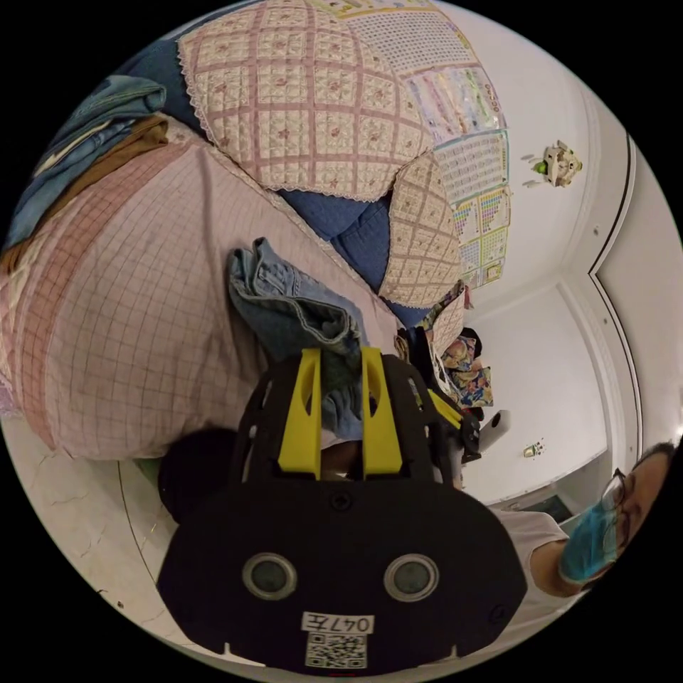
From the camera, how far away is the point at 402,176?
36.70 inches

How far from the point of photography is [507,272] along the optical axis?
278.9 cm

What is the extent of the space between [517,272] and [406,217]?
333.2cm

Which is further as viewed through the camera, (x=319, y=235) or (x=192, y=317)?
(x=319, y=235)

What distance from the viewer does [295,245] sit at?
76.8cm

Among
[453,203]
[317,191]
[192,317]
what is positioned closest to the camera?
[192,317]

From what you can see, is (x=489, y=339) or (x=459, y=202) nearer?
(x=459, y=202)

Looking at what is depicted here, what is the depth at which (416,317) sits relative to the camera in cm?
207.1

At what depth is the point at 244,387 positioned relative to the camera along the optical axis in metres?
0.39

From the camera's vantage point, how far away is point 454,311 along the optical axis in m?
2.52

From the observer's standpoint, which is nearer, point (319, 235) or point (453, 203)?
point (319, 235)

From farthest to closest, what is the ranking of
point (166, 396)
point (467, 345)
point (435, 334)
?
point (467, 345) > point (435, 334) > point (166, 396)

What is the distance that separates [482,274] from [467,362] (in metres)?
1.67

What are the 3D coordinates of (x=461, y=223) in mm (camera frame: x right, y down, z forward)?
(1396, -1478, 1863)

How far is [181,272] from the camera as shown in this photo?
315 mm

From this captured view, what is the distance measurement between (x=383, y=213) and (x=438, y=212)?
1.588 ft

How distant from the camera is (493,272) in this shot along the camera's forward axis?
276.0 cm

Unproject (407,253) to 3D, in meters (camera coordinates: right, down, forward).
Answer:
(0.474, -0.702, 1.357)

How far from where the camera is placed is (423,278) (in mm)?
1645

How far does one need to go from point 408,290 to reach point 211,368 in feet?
5.42

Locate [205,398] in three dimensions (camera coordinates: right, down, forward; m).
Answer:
(-0.252, 0.091, 0.308)

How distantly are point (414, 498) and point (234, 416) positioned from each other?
15.64 inches

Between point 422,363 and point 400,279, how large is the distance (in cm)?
72.1
